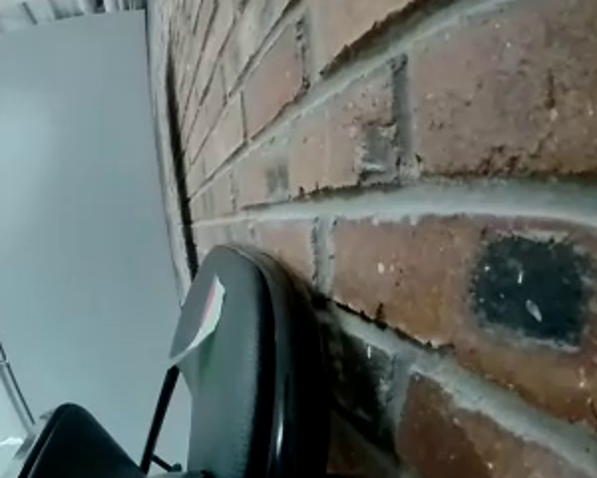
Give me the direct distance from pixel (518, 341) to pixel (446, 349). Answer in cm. I'd say 2.6 cm.
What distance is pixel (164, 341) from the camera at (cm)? Somewhere near 69.4 cm.
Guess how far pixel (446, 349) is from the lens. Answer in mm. It's 91 mm away.
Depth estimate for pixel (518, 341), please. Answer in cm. It's roughly 6.9 cm from the lens.
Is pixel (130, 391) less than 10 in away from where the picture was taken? no
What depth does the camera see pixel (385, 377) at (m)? Looks like 0.120 m.
